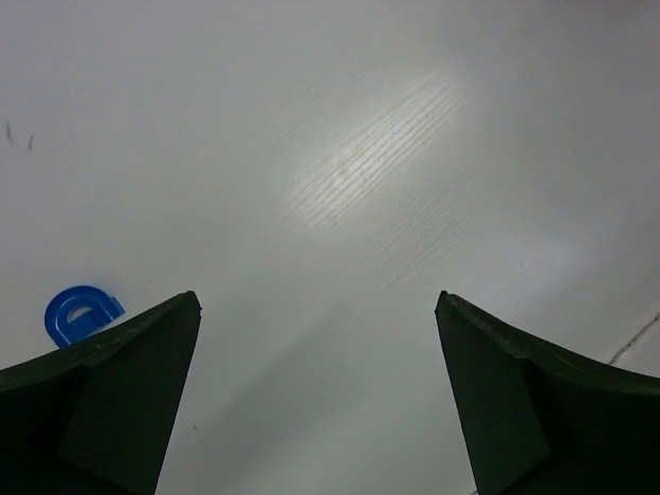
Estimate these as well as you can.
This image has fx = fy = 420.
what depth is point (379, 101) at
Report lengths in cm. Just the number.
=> 35.1
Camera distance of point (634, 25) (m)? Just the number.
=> 0.375
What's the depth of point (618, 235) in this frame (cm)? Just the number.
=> 37.2
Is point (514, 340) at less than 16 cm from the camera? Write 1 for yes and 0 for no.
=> 1
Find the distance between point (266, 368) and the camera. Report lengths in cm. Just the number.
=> 34.0
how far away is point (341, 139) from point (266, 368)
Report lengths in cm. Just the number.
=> 20.0
